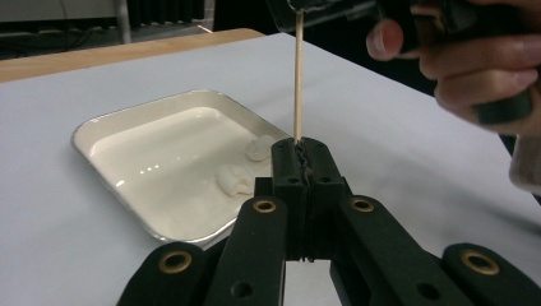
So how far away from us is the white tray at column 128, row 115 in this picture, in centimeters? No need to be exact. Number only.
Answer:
25
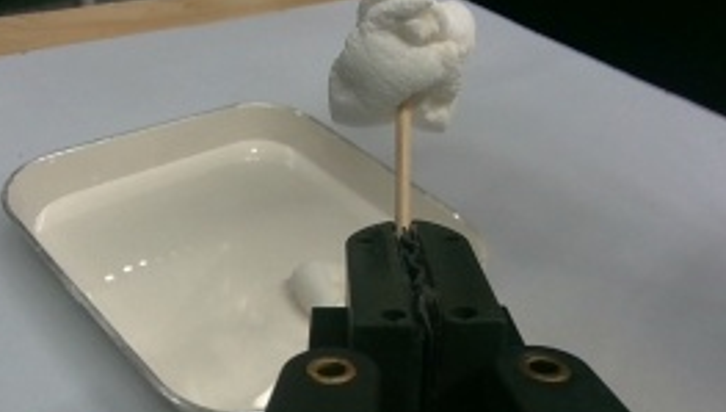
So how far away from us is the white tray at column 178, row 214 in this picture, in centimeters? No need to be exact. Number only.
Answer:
26
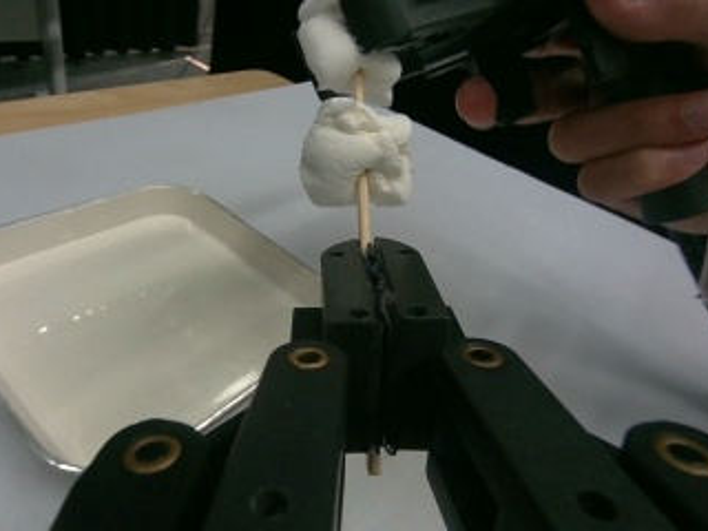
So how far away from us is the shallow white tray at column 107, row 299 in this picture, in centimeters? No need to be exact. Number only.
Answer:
23
